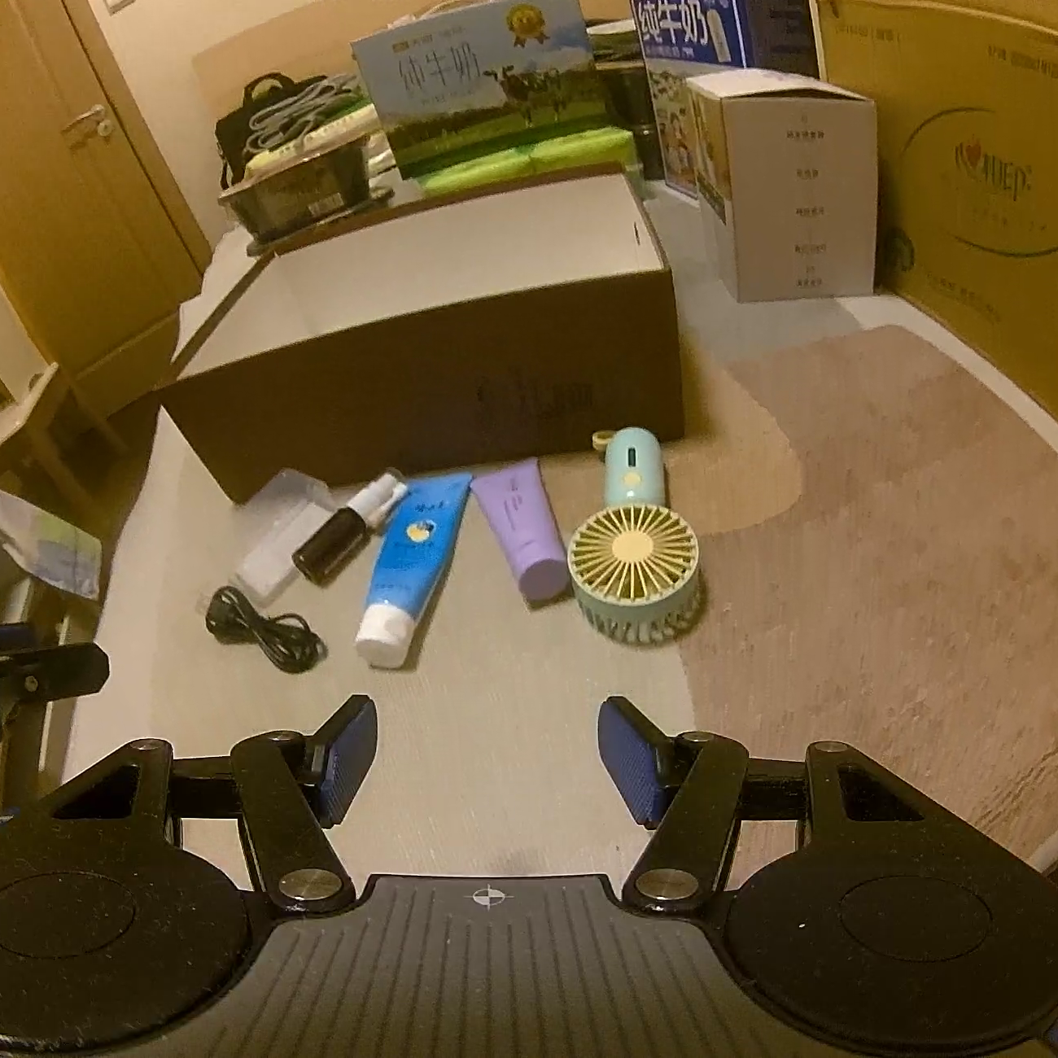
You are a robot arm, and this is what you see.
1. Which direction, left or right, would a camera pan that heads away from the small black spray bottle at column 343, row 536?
right
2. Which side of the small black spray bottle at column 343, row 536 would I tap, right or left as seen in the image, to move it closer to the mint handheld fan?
left
